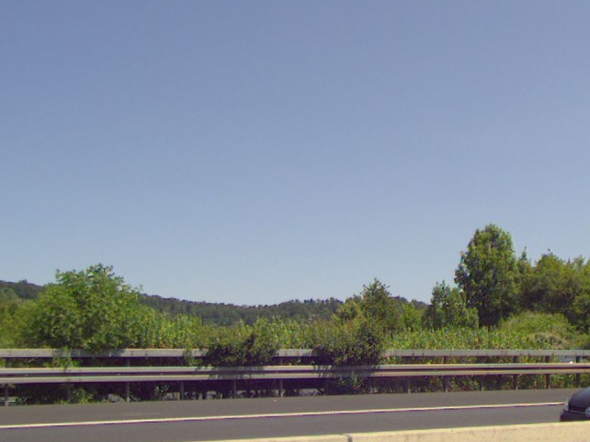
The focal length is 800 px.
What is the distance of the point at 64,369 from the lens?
699 inches

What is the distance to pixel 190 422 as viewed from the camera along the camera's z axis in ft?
43.0

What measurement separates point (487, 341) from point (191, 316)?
30.7 ft

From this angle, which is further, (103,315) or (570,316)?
(570,316)

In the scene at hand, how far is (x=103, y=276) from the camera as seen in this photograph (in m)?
18.8

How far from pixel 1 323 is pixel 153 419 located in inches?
294

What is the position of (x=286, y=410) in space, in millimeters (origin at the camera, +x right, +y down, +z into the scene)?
(-170, 3425, 14844)

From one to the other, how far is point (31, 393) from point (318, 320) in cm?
752

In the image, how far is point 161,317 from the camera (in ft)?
65.9

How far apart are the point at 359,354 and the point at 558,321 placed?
41.5 metres

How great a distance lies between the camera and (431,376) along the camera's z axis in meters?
23.6

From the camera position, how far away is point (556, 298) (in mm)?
62707

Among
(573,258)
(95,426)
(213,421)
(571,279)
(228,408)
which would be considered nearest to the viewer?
(95,426)

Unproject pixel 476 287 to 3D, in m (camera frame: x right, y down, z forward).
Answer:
(14.97, 5.31, 65.52)

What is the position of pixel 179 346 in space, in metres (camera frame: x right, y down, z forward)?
(-2.75, 2.92, 19.19)

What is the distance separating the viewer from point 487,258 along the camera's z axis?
6626 cm

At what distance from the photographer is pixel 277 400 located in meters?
16.9

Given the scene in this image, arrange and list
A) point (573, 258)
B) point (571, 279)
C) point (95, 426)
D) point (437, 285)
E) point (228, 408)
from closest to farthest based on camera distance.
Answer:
point (95, 426)
point (228, 408)
point (437, 285)
point (571, 279)
point (573, 258)

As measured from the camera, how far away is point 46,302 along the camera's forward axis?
61.5 feet

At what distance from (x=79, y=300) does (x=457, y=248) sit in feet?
174

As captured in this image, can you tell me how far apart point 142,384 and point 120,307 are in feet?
6.61

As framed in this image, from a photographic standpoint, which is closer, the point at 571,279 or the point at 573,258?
the point at 571,279

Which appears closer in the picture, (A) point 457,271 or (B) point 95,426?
(B) point 95,426
